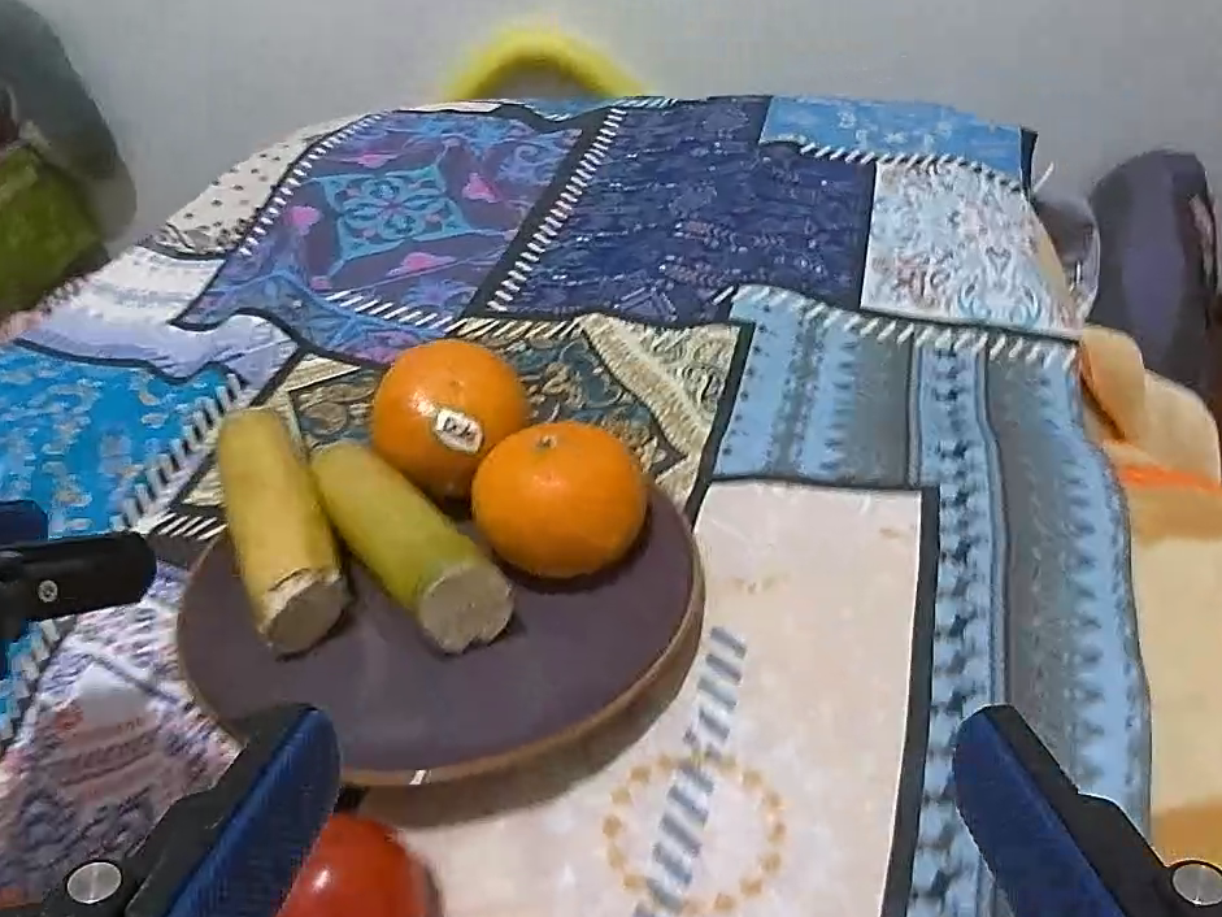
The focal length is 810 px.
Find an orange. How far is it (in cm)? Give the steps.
Position in the image: (560, 500)
Edge pixels: (516, 434), (605, 567)
Span in pixels = √((605 − 516)² + (567 − 434)²) = 160 px
True span ≈ 5.8 cm
Depth = focal length × true span / span in pixels = 810 × 5.8 / 160 = 29.4 cm
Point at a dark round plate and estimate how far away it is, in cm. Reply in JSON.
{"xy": [416, 717], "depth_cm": 24.5}
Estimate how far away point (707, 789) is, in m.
0.234
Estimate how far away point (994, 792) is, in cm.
9.2
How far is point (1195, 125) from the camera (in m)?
1.099
